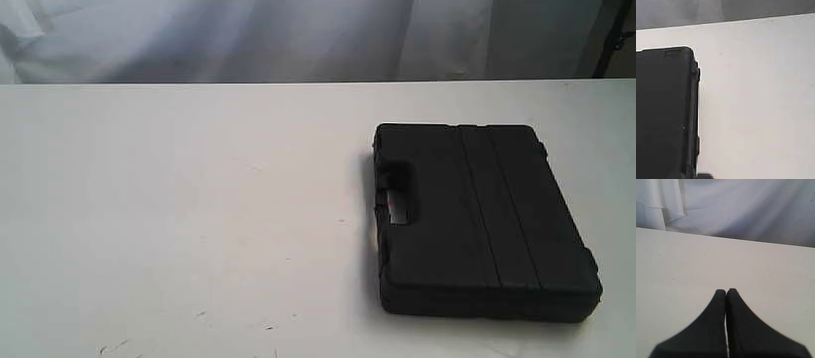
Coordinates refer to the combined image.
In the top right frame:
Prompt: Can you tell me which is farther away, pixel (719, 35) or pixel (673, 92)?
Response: pixel (719, 35)

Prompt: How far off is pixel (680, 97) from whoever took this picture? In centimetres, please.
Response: 39.4

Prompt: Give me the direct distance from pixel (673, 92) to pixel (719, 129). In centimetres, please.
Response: 7.3

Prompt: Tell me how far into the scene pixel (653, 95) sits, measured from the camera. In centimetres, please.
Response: 40.0

